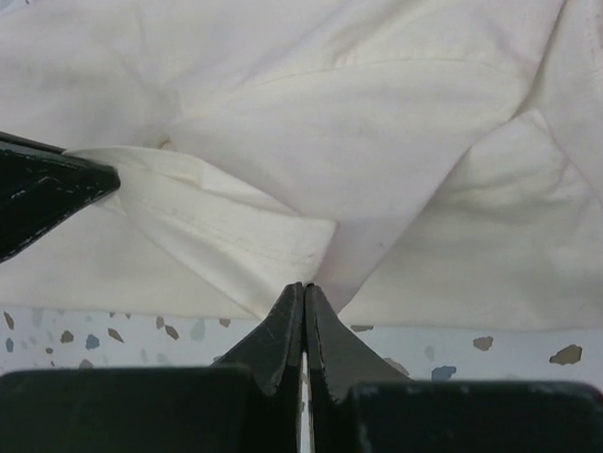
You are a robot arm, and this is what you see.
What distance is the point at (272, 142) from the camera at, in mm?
248

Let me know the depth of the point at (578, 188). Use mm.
175

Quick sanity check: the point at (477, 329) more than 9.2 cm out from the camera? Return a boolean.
True

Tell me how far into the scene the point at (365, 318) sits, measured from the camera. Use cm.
25.0

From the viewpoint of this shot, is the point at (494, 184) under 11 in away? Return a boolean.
True

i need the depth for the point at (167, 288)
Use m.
0.314

